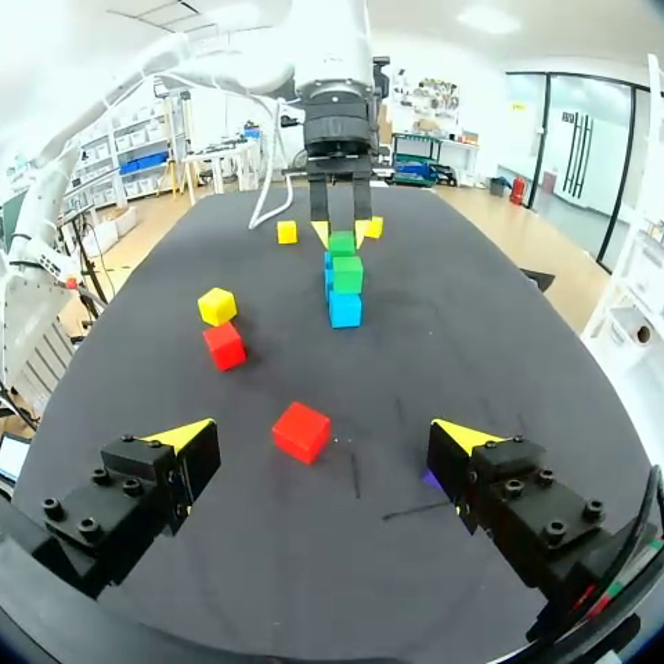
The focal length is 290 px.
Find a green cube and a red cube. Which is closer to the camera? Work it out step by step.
Green cube: pixel (347, 270), depth ≈ 29.5 cm
Red cube: pixel (224, 342), depth ≈ 25.4 cm
Comparison: 25.4 < 29.5
Closer to the camera: red cube
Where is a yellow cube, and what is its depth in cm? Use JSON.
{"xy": [219, 303], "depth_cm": 29.9}
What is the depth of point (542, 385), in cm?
25.1
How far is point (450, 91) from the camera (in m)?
3.39
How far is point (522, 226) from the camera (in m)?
2.82
